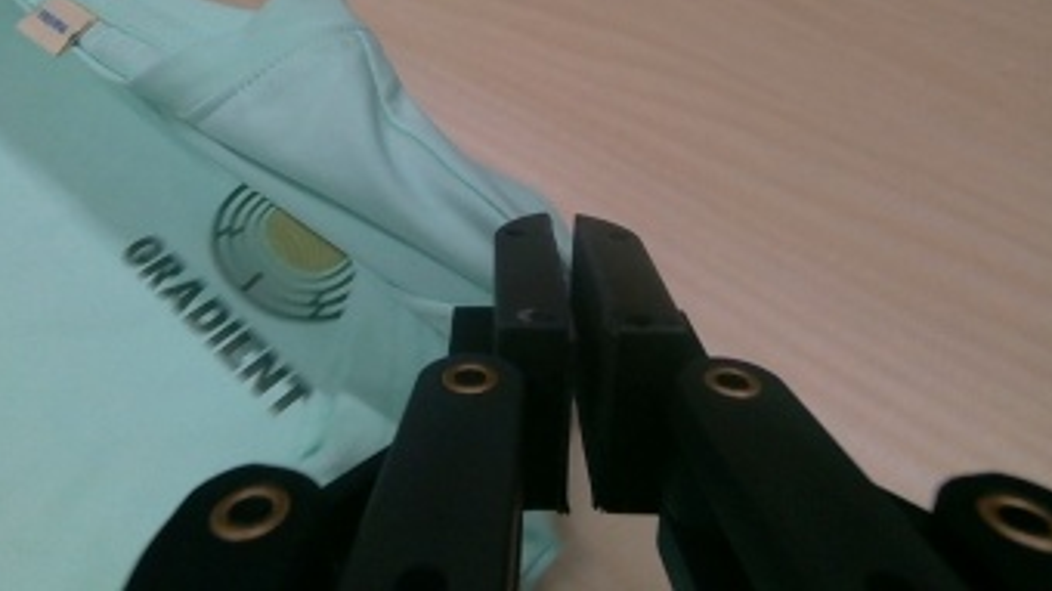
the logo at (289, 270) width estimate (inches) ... 0.9
